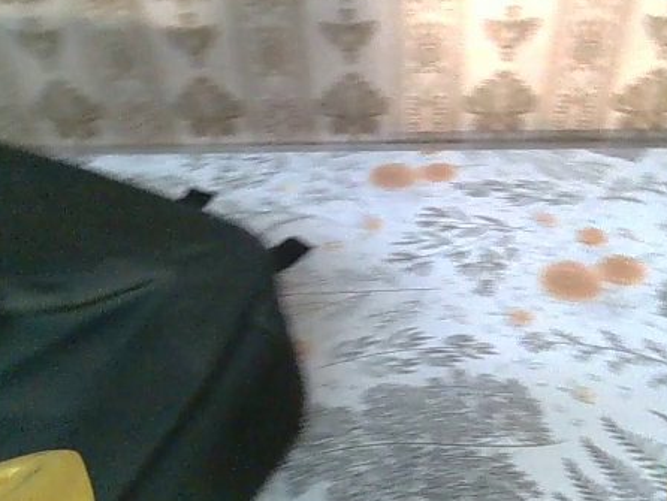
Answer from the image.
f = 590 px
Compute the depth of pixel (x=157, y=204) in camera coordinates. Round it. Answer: Somewhere near 0.31 metres.
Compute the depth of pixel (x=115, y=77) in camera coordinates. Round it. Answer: Somewhere near 0.56 metres.
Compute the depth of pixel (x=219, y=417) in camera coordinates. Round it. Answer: Somewhere near 0.25 metres.
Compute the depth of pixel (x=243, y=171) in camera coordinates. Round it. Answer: Somewhere near 0.54 metres.
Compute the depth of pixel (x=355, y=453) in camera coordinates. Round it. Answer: Somewhere near 0.32 metres.
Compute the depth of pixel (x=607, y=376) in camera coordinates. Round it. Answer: Somewhere near 0.34 metres.
